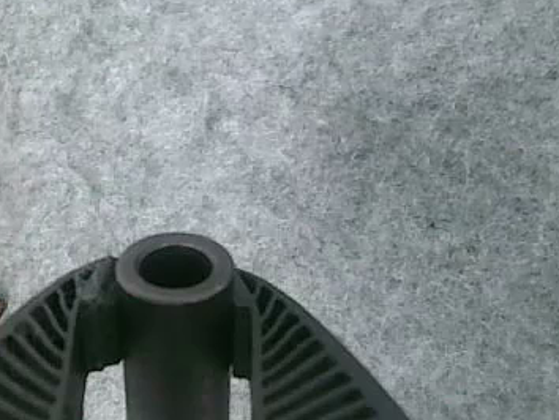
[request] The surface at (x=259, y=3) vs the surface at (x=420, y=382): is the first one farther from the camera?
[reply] Yes
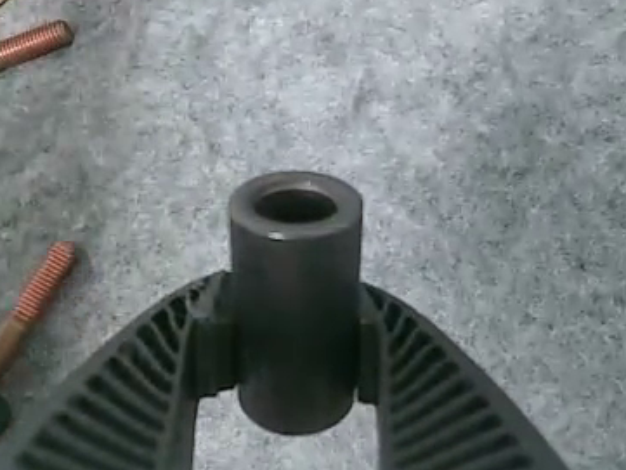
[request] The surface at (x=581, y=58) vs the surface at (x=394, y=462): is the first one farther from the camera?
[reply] Yes
